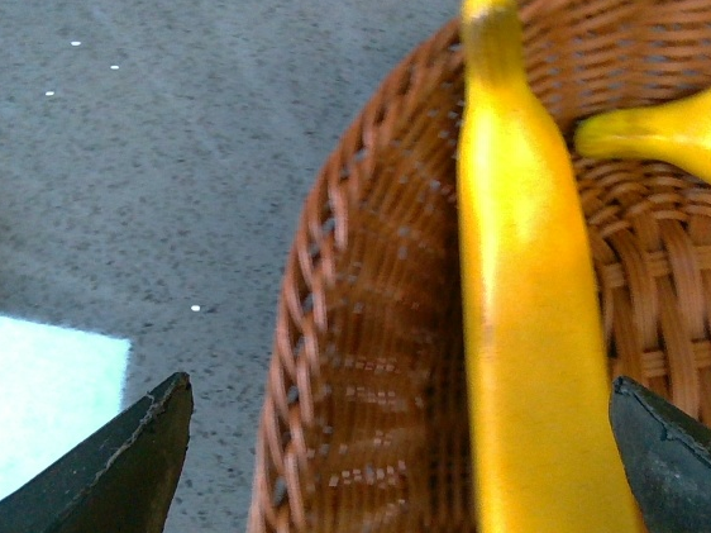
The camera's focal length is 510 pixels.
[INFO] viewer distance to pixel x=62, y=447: 21.2 cm
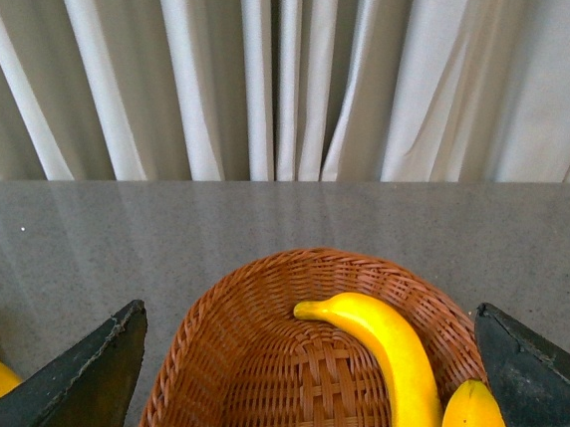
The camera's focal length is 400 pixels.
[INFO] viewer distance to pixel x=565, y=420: 7.2 cm
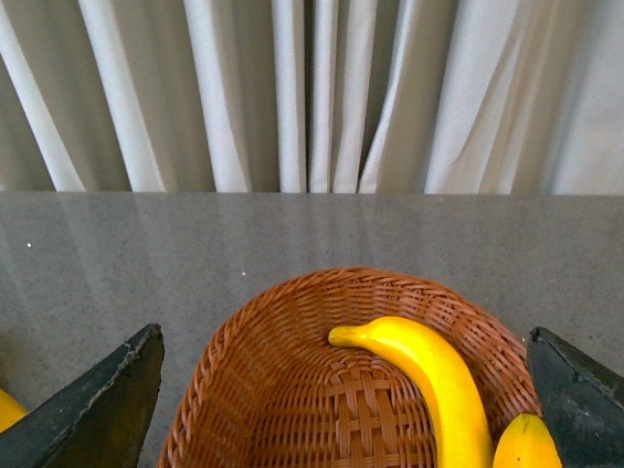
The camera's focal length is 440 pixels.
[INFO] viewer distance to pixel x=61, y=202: 67.3 cm
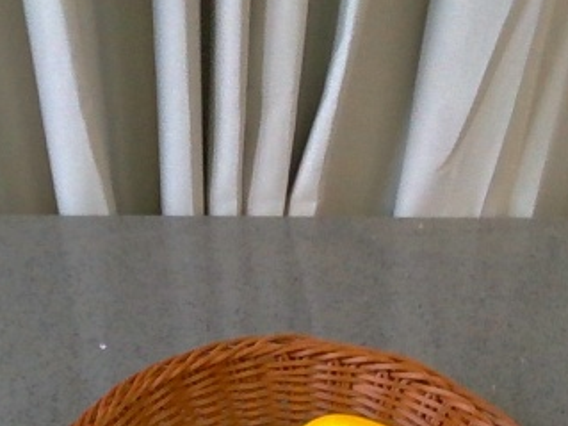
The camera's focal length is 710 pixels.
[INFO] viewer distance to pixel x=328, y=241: 65.1 cm
